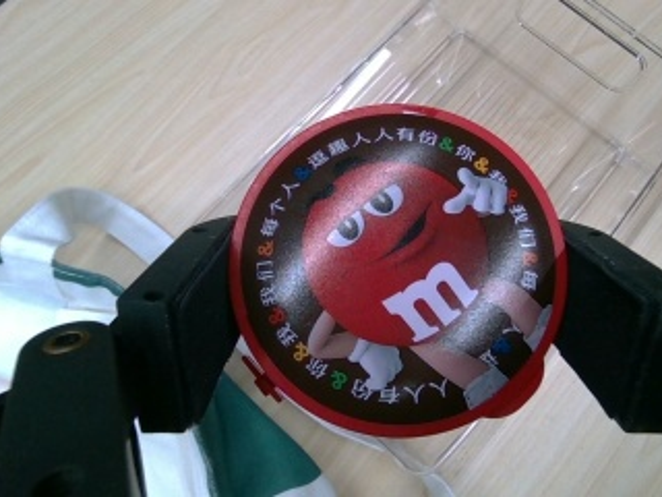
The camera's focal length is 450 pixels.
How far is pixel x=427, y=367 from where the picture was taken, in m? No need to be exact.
0.07 m
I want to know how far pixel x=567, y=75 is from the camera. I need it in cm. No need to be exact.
32 cm
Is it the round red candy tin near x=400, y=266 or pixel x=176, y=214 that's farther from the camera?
Pixel x=176, y=214
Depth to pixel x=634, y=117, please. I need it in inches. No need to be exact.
12 in
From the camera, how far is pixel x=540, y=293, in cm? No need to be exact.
7 cm
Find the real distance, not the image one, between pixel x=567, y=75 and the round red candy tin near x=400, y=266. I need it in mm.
324 mm
